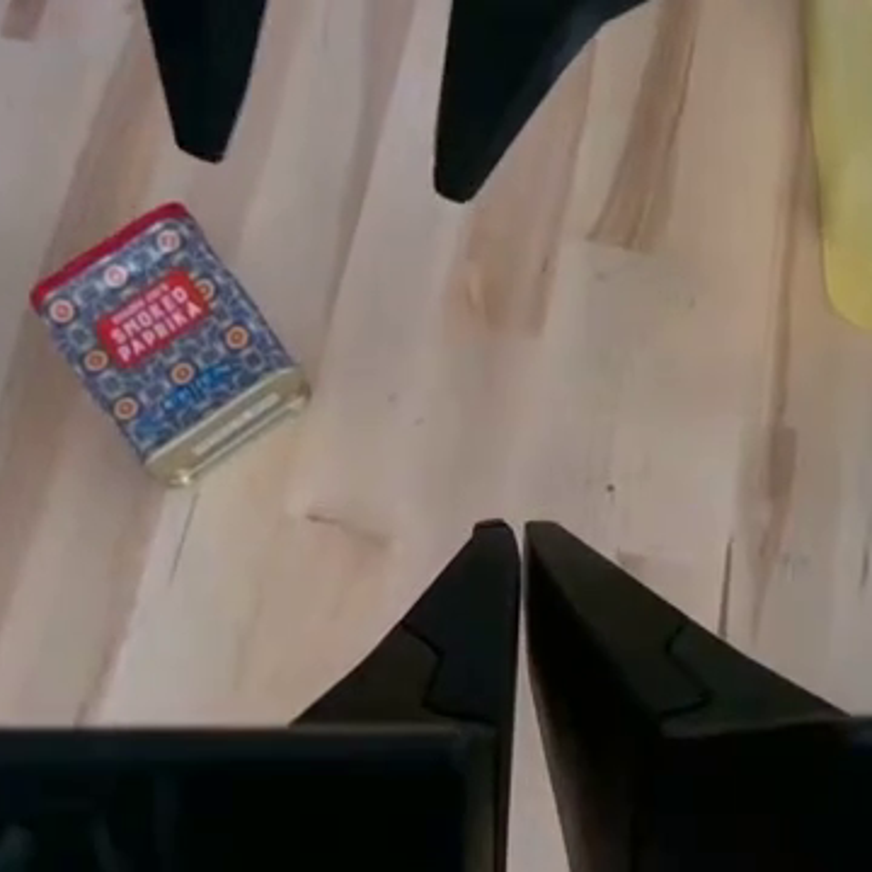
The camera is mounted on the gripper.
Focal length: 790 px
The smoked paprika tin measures 6 cm across.
